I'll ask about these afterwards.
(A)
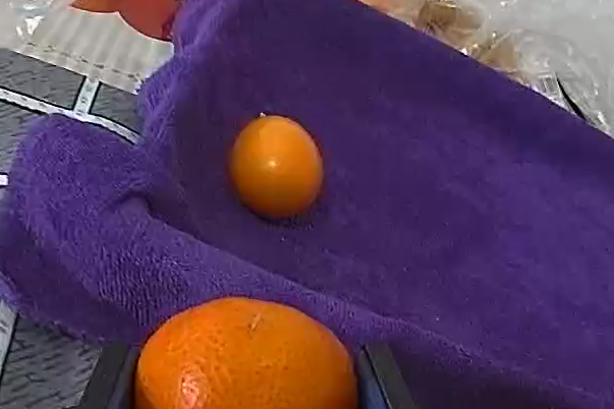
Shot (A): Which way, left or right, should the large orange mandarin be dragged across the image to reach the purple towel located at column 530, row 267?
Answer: right
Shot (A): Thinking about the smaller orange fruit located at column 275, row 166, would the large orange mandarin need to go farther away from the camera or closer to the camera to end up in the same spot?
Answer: farther
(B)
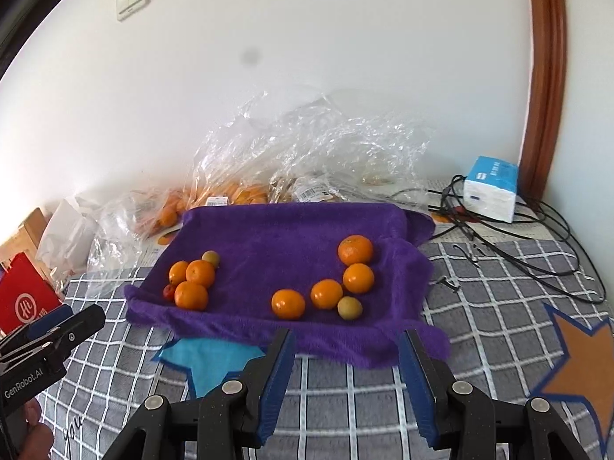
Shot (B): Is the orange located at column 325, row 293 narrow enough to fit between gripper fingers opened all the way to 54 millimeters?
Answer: Yes.
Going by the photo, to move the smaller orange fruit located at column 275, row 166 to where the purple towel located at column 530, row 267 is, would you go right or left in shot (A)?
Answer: right
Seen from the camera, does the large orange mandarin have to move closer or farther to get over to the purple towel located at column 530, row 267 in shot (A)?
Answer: farther
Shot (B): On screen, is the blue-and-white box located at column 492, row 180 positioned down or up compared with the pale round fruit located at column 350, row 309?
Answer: up
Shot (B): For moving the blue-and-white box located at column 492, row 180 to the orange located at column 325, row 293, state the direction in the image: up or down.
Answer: down
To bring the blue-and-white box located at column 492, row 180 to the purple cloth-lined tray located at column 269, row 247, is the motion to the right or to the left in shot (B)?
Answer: left
